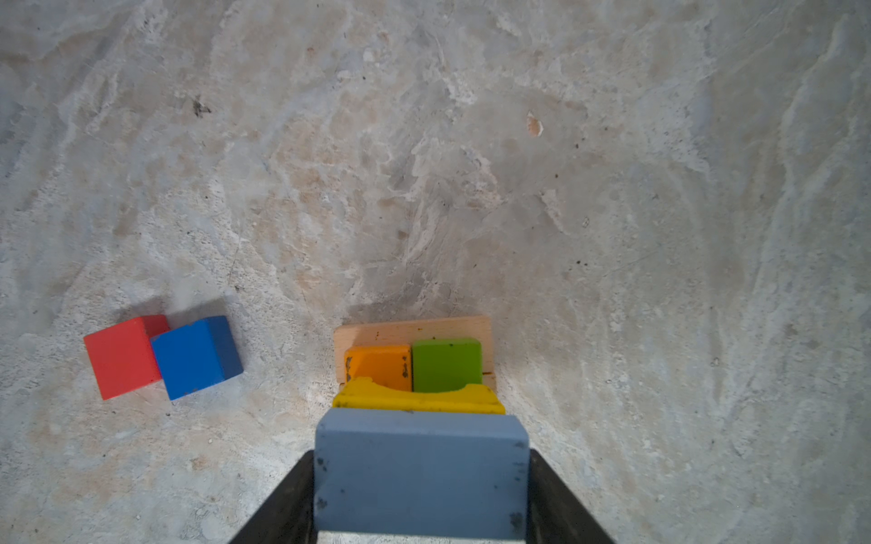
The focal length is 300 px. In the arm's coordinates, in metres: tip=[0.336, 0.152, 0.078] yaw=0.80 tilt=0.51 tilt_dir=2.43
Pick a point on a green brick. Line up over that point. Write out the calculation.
Green brick: pixel (447, 365)
Going straight down, the gripper lands at: (416, 468)
Gap right in the image ≈ 0.012 m
Gap up in the image ≈ 0.023 m
Image right, in the arm's axes = (cos(yaw), sin(yaw)) = (cos(0.80), sin(0.80)) = (0.697, 0.717)
Image up, in the arm's axes = (-sin(yaw), cos(yaw)) = (-0.717, 0.697)
Move = gap right × image right + gap up × image up = 0.012 × (0.697, 0.717) + 0.023 × (-0.717, 0.697) = (-0.008, 0.025) m
New position = tip + move = (0.336, 0.152) + (-0.008, 0.025) = (0.328, 0.177) m
Length of the move = √((-0.008)² + 0.025²) = 0.026 m
Lined up to begin with (within 0.02 m)? 0.026 ≥ 0.02, so no
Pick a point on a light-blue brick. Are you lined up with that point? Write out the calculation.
Light-blue brick: pixel (421, 475)
Going straight down, the gripper lands at: (416, 468)
Gap right in the image ≈ 0.002 m
Gap up in the image ≈ 0.004 m
Image right, in the arm's axes = (cos(yaw), sin(yaw)) = (cos(0.80), sin(0.80)) = (0.697, 0.717)
Image up, in the arm's axes = (-sin(yaw), cos(yaw)) = (-0.717, 0.697)
Move = gap right × image right + gap up × image up = 0.002 × (0.697, 0.717) + 0.004 × (-0.717, 0.697) = (-0.001, 0.004) m
New position = tip + move = (0.336, 0.152) + (-0.001, 0.004) = (0.335, 0.156) m
Length of the move = √((-0.001)² + 0.004²) = 0.004 m
Lined up (within 0.02 m)? 0.004 < 0.02, so yes
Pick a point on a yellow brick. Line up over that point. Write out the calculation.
Yellow brick: pixel (420, 400)
Going straight down, the gripper lands at: (416, 468)
Gap right in the image ≈ 0.001 m
Gap up in the image ≈ 0.016 m
Image right, in the arm's axes = (cos(yaw), sin(yaw)) = (cos(0.80), sin(0.80)) = (0.697, 0.717)
Image up, in the arm's axes = (-sin(yaw), cos(yaw)) = (-0.717, 0.697)
Move = gap right × image right + gap up × image up = 0.001 × (0.697, 0.717) + 0.016 × (-0.717, 0.697) = (-0.011, 0.012) m
New position = tip + move = (0.336, 0.152) + (-0.011, 0.012) = (0.325, 0.164) m
Length of the move = √((-0.011)² + 0.012²) = 0.016 m
Lined up to begin with (within 0.02 m)? 0.016 < 0.02, so yes
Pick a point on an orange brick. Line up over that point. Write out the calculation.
Orange brick: pixel (377, 367)
Going straight down, the gripper lands at: (416, 468)
Gap right in the image ≈ -0.018 m
Gap up in the image ≈ 0.023 m
Image right, in the arm's axes = (cos(yaw), sin(yaw)) = (cos(0.80), sin(0.80)) = (0.697, 0.717)
Image up, in the arm's axes = (-sin(yaw), cos(yaw)) = (-0.717, 0.697)
Move = gap right × image right + gap up × image up = -0.018 × (0.697, 0.717) + 0.023 × (-0.717, 0.697) = (-0.029, 0.003) m
New position = tip + move = (0.336, 0.152) + (-0.029, 0.003) = (0.307, 0.155) m
Length of the move = √((-0.029)² + 0.003²) = 0.029 m
Lined up to begin with (within 0.02 m)? 0.029 ≥ 0.02, so no
